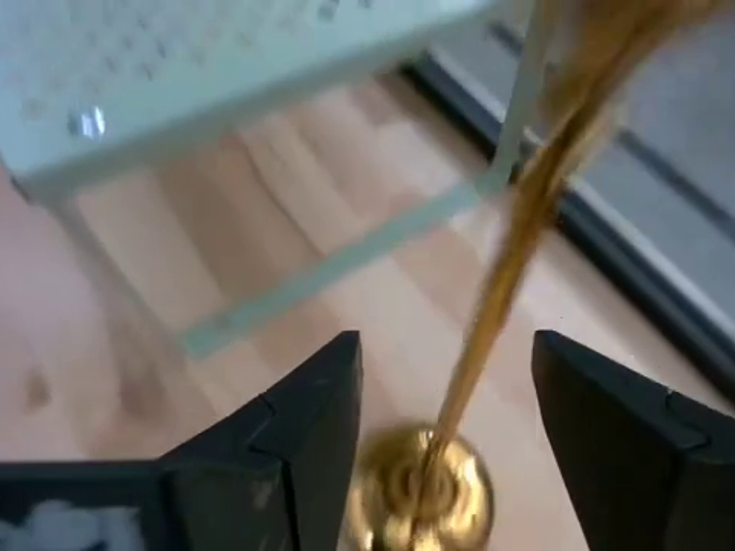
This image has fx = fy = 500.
From where this photo was taken, how far away is pixel (694, 106)? Use millimetres.
1652
Check the photo: how much farther is pixel (607, 418) than pixel (14, 521)? Use millimetres.
38
What distance is pixel (28, 458) from the camera at? Use millimetres.
235
Of pixel (351, 77) and pixel (711, 391), which has the smaller depth?
pixel (351, 77)
I'd like to know the distance between pixel (607, 418) and pixel (28, 458). Use millimetres.
255
What's the depth to pixel (714, 358)? Use millimetres.
248
distance from pixel (714, 358) to pixel (694, 106)? Use millimetres.
1825
